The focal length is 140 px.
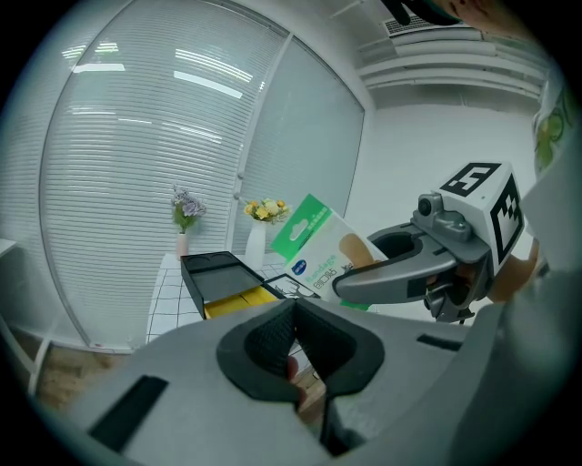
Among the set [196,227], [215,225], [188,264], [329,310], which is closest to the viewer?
[329,310]

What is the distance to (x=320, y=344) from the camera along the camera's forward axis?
0.07 meters

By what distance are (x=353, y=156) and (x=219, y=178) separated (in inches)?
48.99

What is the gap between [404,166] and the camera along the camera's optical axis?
1007 mm

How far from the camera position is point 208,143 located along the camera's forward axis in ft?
1.73

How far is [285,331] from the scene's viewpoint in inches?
3.27

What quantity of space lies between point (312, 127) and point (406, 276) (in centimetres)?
110.3

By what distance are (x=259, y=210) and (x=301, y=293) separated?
387 millimetres

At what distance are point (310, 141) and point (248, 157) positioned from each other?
1.589 feet

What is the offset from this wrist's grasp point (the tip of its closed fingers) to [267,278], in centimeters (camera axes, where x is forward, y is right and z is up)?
(47.4, -11.6, -14.9)

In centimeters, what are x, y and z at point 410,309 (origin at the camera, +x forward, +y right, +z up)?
(75.2, 87.6, -57.1)

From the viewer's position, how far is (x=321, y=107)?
83.4 cm

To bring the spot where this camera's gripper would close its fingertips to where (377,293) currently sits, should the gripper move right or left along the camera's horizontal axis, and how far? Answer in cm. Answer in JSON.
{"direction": "right", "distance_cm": 5.7}

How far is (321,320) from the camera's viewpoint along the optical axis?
72mm

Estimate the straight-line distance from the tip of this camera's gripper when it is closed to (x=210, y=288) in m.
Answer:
0.35

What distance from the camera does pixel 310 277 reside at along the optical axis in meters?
0.12

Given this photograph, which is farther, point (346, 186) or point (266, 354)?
point (346, 186)

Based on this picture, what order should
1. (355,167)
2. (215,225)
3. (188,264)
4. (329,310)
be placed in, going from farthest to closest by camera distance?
(355,167)
(215,225)
(188,264)
(329,310)

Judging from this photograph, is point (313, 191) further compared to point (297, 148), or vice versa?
point (313, 191)

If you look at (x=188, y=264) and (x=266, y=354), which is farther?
(x=188, y=264)

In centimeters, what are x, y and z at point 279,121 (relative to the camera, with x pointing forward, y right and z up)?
(69.8, -7.7, 67.8)

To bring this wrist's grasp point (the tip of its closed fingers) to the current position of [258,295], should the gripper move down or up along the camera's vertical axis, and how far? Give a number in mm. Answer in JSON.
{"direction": "down", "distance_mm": 162}

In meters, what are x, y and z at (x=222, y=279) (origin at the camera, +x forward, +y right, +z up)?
(0.398, -0.223, -0.149)

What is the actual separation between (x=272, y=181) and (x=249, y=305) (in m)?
0.67

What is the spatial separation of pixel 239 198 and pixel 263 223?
21.9 cm

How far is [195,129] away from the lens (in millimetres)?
468

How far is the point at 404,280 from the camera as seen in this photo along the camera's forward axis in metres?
0.08
